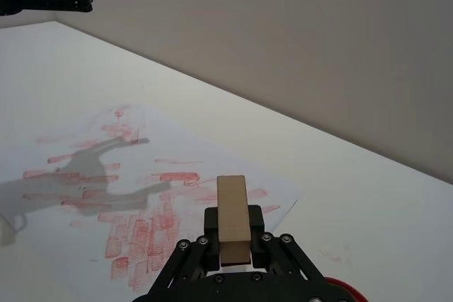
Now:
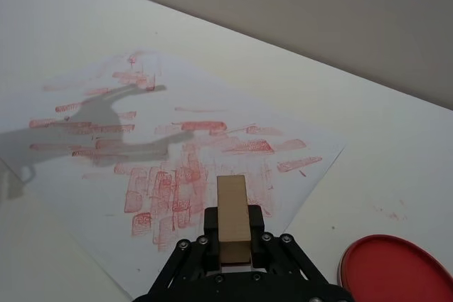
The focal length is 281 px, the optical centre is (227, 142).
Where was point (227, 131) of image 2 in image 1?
[200, 181]
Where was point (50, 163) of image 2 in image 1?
[40, 212]
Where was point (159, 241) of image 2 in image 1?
[134, 284]
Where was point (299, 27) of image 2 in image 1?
[268, 85]
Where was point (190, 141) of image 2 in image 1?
[167, 190]
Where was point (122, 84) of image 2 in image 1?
[109, 137]
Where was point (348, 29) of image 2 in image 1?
[309, 89]
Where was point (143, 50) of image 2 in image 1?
[129, 103]
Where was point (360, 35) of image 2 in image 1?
[319, 95]
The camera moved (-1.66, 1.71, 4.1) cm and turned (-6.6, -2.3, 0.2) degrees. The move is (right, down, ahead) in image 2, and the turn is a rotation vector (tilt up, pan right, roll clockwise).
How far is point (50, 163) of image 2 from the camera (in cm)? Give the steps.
In image 1: (40, 212)
Lens distortion: small
With the camera's turn undone = (40, 212) rotated by (6.6, 2.3, -0.2) degrees = (60, 178)
Shift in y = 178 - 163 = 15 px
Pixels from centre = 178 - 142 = 36 px
Depth = (focal length × move down - pixels from centre × move ahead) / shift = (281 × 1.71 - 36 × 4.1) / 15 = (480.51 - 147.6) / 15 = 332.91 / 15 = 22.2 cm
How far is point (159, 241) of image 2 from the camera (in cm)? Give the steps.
In image 1: (134, 284)
Lens distortion: small
With the camera's turn undone = (134, 284) rotated by (6.6, 2.3, -0.2) degrees = (151, 244)
Shift in x = 151 - 159 = -8 px, too small to triangulate
Depth ≈ 17.3 cm
